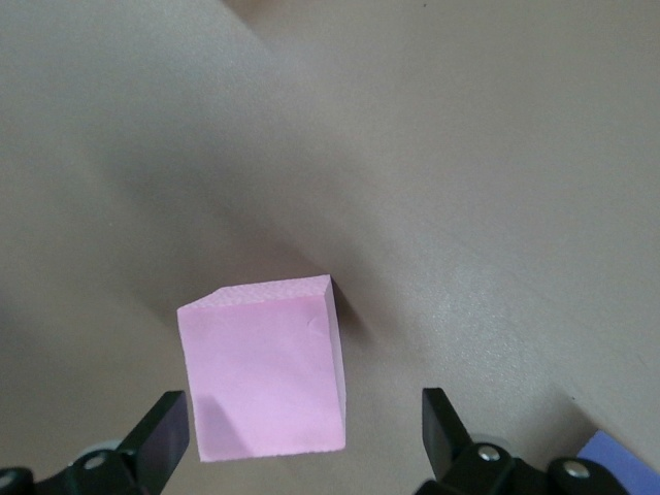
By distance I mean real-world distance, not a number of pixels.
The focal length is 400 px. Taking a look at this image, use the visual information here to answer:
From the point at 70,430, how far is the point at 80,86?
0.626ft

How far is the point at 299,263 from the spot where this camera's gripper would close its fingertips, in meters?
0.072

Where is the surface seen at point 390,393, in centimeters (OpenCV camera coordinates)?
(3.1, 7.8, 21.4)

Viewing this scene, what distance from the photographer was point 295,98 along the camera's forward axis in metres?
0.210

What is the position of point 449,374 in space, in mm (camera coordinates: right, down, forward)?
(62, 67, 213)

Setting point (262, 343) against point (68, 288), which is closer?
point (262, 343)

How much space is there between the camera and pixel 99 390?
221 mm

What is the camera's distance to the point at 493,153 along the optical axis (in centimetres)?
20.7

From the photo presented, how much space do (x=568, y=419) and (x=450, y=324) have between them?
8.2cm

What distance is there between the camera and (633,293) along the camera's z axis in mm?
207

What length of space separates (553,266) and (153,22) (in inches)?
9.78

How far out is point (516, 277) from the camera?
209mm

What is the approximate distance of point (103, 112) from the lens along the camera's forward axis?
8.42 inches

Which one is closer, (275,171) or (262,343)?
(262,343)

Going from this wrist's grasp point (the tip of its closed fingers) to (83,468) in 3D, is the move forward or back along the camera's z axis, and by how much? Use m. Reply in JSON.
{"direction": "back", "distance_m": 0.065}

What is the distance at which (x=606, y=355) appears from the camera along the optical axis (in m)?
0.209

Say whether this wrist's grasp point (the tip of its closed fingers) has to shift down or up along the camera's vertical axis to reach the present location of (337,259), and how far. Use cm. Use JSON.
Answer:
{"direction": "up", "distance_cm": 5.4}

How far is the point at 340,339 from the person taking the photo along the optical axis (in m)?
0.213

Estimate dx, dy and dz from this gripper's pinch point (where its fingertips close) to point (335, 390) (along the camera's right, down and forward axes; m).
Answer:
(0.012, -0.005, -0.010)

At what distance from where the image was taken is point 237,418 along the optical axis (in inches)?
6.09

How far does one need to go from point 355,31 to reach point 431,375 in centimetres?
18.6

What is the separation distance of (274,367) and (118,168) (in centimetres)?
14.3

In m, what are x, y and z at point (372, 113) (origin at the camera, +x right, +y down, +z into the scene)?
(0.021, -0.071, 0.208)

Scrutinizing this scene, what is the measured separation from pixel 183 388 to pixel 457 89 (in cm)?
21.8
